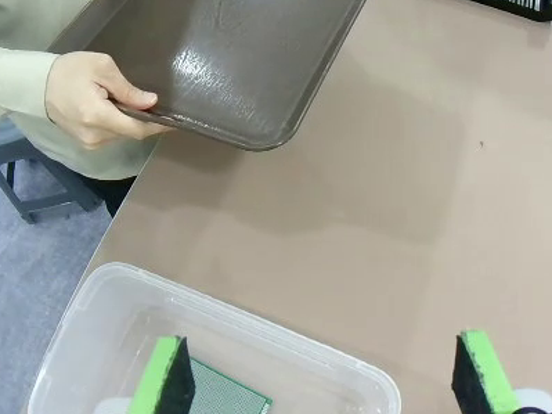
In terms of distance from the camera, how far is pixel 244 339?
1.665 feet

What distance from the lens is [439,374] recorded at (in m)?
0.512

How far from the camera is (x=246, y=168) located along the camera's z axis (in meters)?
0.635

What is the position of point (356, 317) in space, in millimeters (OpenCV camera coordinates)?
(88, 125, 546)

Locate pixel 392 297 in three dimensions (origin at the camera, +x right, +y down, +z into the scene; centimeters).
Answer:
(13.1, 10.3, 55.3)

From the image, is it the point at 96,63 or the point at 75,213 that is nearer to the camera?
the point at 96,63

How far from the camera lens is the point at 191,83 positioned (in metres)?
0.468

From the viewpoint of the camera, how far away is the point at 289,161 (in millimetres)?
635

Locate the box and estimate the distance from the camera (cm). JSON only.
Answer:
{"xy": [357, 384], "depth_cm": 46.1}

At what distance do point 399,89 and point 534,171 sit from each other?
0.727 feet

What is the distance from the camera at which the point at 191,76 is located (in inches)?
18.56

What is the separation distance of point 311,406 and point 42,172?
1528 millimetres

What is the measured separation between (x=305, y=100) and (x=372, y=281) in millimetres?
237

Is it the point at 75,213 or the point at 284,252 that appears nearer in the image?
the point at 284,252

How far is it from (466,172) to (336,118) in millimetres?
188

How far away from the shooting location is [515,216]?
58.5 centimetres

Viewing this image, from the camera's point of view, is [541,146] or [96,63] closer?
[96,63]

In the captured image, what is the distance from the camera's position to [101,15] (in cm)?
51.2
